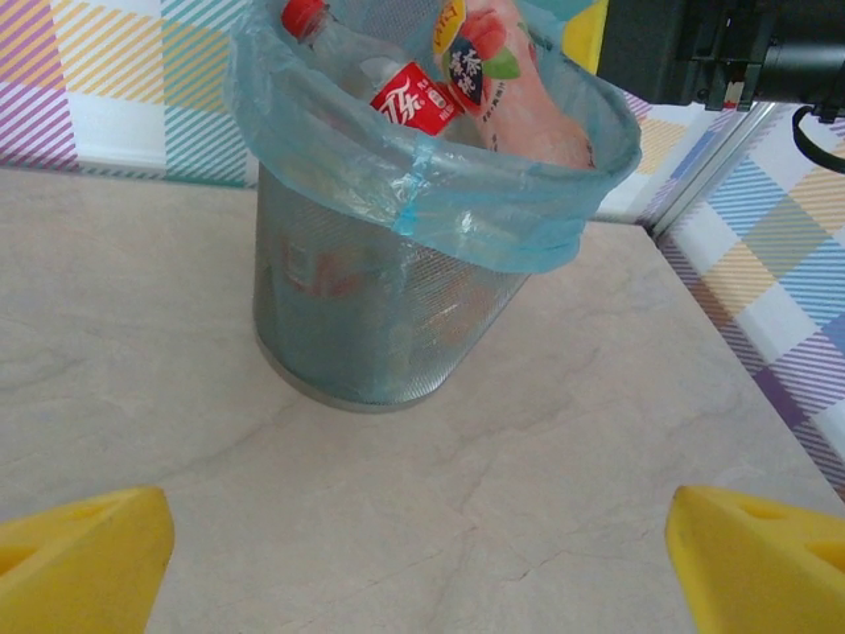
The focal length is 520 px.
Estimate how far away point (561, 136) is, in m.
0.317
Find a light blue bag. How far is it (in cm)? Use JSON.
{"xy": [508, 214], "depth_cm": 27.0}
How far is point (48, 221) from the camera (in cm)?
49.4
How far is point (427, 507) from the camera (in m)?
0.432
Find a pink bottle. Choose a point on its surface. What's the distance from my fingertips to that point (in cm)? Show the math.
Where the fingertips would meet: pixel (419, 515), depth ≈ 9.3 cm
Pink bottle: pixel (485, 53), depth ≈ 33.8 cm
Ahead = object depth - fingertip depth = 33.8 - 9.3 = 24.5 cm
Right of the fingertips ≈ 4.5 cm
Down from the fingertips ≈ -20.9 cm
Distance = √(ahead² + right² + down²) = √(24.5² + 4.5² + (-20.9)²) = 32.5 cm
